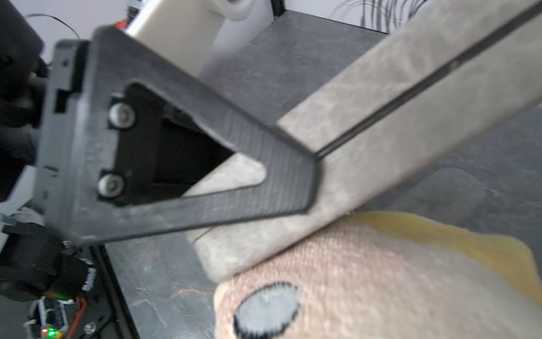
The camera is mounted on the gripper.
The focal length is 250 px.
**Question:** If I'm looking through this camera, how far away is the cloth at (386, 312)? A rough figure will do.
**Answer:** I'd estimate 5 centimeters.

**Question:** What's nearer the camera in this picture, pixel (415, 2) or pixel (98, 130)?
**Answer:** Pixel (98, 130) sits closer.

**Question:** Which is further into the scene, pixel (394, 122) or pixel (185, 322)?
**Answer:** Looks like pixel (185, 322).

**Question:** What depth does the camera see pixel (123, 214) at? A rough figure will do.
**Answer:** It's roughly 7 centimeters from the lens.

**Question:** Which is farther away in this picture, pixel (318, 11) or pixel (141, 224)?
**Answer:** Pixel (318, 11), by depth.

